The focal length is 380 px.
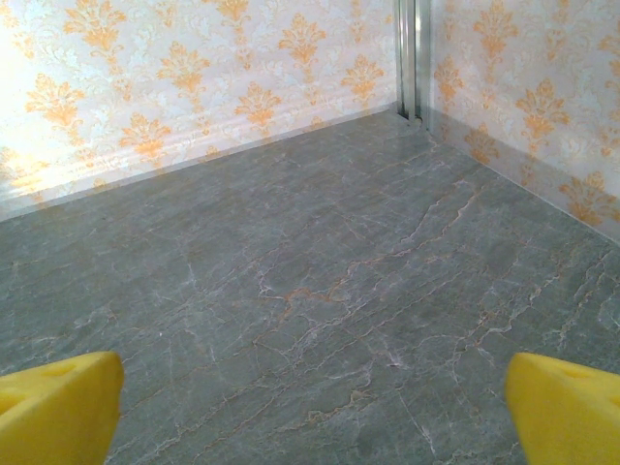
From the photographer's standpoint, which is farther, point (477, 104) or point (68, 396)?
point (477, 104)

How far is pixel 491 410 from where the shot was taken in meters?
0.173

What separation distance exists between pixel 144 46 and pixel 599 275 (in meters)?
0.459

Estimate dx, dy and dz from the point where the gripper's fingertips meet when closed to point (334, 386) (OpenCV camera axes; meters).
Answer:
(0.010, 0.046, 0.102)

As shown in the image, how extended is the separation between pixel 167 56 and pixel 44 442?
43.6 cm

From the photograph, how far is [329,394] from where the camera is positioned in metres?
0.192

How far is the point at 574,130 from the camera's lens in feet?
1.043

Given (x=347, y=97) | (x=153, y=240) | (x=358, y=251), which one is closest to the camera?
(x=358, y=251)

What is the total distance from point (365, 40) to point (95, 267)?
15.78 inches

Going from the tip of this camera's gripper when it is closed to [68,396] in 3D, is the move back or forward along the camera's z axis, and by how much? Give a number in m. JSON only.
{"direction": "back", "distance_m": 0.019}

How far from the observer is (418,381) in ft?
0.623

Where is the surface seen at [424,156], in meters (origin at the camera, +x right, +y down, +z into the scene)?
(0.110, -0.073, 0.377)

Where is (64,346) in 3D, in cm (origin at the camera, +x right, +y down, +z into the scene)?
(-16.5, 7.7, 24.8)

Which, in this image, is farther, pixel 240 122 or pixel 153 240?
pixel 240 122

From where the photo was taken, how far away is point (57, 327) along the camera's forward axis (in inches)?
10.34

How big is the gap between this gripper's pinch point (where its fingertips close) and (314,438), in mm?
103

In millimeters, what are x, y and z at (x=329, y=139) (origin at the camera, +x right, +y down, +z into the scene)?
(19, -106, 447)

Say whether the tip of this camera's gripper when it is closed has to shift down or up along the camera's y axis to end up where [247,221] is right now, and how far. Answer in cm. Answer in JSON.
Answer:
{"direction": "up", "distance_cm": 4.2}

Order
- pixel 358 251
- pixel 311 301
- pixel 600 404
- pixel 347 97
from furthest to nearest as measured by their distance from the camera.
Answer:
pixel 347 97
pixel 358 251
pixel 311 301
pixel 600 404

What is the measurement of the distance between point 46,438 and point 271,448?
12.7cm

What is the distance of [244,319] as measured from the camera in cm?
24.2

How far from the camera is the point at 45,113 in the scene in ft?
1.346

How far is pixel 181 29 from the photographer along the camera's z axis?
41.0 cm

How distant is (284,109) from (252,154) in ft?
0.279

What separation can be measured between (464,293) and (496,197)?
0.366 ft

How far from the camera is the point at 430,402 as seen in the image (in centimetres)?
18.0

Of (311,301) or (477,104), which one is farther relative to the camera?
(477,104)
